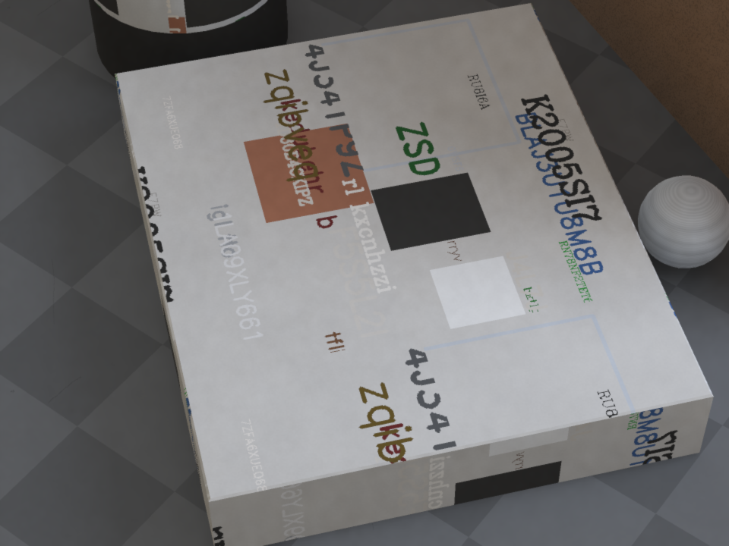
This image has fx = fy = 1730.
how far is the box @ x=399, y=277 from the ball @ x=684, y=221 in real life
4.6 inches
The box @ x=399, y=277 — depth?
25.6 inches
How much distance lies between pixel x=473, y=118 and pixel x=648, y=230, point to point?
3.3 inches
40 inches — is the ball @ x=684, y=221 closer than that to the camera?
Yes
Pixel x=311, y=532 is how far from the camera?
24.3 inches
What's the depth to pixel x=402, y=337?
24.9 inches
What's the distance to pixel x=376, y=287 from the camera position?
25.5 inches
